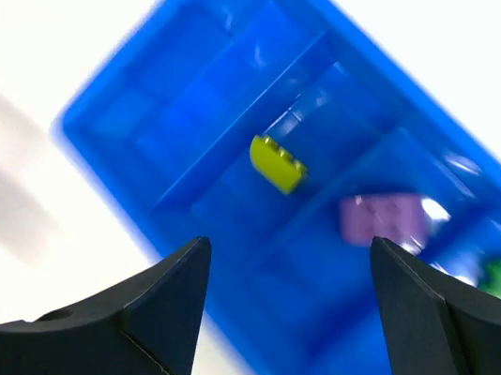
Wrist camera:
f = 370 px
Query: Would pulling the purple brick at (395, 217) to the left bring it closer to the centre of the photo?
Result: yes
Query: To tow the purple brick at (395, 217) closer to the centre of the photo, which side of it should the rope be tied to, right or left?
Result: left
